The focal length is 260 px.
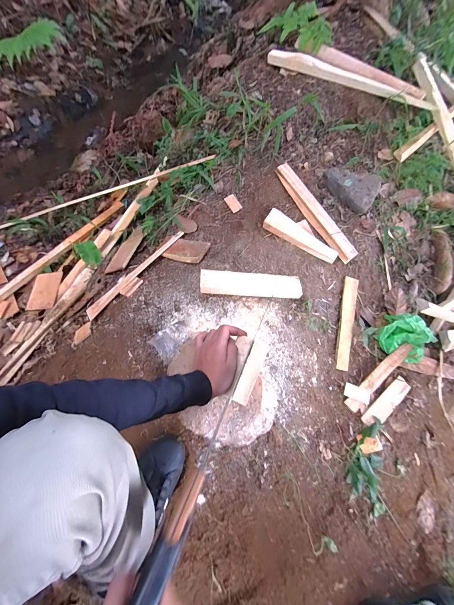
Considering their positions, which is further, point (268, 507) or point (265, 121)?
point (265, 121)

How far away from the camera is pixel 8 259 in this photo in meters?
1.121

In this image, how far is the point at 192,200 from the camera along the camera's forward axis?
0.967 m

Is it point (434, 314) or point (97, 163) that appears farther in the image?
point (97, 163)

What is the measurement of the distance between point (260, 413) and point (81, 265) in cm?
88.0

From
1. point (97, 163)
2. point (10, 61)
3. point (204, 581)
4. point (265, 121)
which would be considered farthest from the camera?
point (10, 61)

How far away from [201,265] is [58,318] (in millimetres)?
522

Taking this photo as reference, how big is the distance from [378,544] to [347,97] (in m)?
1.380

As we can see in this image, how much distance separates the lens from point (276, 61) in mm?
1034

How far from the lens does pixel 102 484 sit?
0.708 ft

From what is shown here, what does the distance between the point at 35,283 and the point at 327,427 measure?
44.23 inches

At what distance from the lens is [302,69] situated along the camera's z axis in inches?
39.28

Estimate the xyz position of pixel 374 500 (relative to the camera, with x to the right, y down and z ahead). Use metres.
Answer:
(0.373, 0.501, 0.666)

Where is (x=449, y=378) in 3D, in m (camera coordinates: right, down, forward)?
(0.740, 0.254, 0.875)

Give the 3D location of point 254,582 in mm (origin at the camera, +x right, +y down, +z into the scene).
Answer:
(60, 610, 571)

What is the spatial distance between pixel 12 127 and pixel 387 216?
7.968 feet

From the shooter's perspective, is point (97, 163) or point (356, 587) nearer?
point (356, 587)

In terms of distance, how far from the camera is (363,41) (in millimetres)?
1095

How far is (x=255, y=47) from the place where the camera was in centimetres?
140.4

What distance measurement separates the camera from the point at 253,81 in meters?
1.031

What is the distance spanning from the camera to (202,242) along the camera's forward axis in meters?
0.847

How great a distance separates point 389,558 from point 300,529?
0.262 metres

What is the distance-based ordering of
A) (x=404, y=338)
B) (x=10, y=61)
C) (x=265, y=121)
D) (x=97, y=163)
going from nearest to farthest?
(x=404, y=338) < (x=265, y=121) < (x=97, y=163) < (x=10, y=61)
